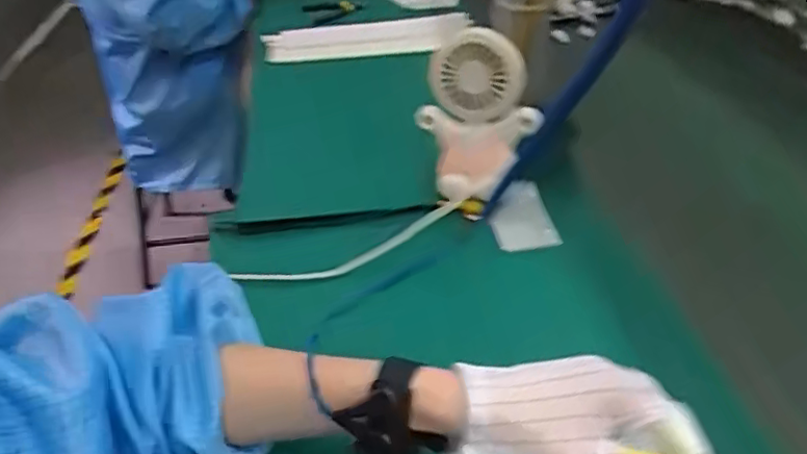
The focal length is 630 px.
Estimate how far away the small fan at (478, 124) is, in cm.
55.7
